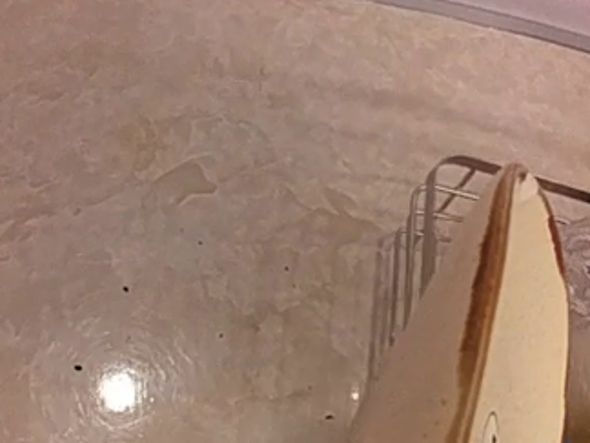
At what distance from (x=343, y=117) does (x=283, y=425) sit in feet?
0.789

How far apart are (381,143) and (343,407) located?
20.8cm

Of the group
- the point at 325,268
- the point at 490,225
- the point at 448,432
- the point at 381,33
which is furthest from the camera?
the point at 381,33

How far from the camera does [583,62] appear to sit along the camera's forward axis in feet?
2.007

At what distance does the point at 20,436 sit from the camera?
0.359 m

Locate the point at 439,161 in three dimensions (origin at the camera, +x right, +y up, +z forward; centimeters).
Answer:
(11.7, 5.0, 51.5)

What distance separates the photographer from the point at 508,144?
1.769ft

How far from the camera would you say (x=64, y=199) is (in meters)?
0.422

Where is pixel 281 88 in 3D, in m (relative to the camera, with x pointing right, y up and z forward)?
(-0.011, 0.104, 0.498)

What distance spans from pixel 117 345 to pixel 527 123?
0.398 metres

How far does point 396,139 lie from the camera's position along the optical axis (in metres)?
0.508

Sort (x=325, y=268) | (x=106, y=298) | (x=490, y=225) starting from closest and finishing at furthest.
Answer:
(x=490, y=225), (x=106, y=298), (x=325, y=268)

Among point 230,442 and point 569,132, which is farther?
point 569,132

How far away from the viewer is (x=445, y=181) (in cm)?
50.3

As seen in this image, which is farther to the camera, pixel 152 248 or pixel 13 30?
pixel 13 30

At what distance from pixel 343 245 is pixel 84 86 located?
0.225 meters

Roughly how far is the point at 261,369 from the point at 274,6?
0.990 ft

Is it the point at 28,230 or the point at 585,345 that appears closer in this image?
the point at 585,345

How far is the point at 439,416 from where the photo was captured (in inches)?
3.20

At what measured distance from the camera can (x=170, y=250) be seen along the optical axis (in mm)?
428

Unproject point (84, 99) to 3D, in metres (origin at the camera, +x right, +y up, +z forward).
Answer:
(-0.154, 0.092, 0.454)

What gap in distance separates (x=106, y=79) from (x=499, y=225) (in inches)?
16.40

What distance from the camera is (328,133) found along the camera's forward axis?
49.4 cm
